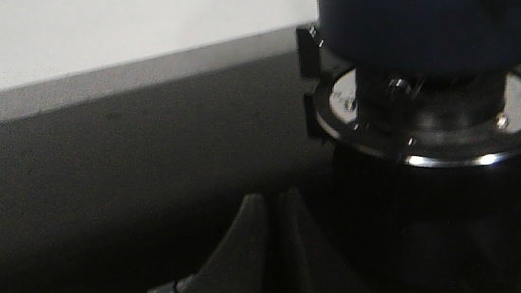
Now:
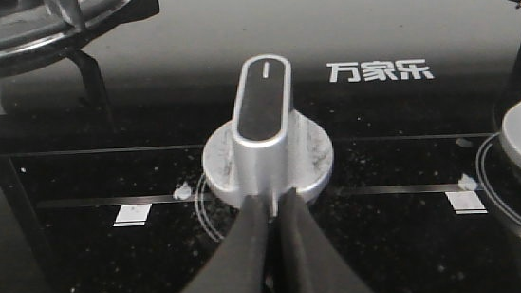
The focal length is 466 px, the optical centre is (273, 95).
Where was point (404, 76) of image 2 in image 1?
hidden
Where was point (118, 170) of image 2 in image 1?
out of view
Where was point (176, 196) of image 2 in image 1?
out of view
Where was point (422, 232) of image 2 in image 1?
out of view
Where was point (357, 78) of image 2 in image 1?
out of view
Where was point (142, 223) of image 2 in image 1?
out of view
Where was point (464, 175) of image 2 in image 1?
out of view
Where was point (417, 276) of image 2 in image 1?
out of view
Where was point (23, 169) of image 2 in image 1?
out of view
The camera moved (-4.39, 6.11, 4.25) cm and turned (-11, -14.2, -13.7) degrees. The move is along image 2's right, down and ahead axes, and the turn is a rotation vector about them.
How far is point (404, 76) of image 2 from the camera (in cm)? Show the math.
Match in image 1: hidden, so can't triangulate
Depth by eye: about 22.4 cm
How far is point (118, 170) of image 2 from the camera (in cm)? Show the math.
Match in image 1: out of view, so can't triangulate
Depth by eye: about 18.2 cm
